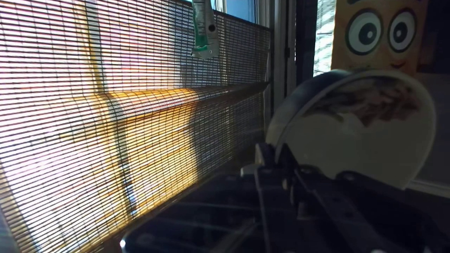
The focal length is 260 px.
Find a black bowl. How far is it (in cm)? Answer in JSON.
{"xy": [351, 147], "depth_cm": 20.9}
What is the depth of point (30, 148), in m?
1.023
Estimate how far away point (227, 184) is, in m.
0.113
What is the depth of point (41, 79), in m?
1.052
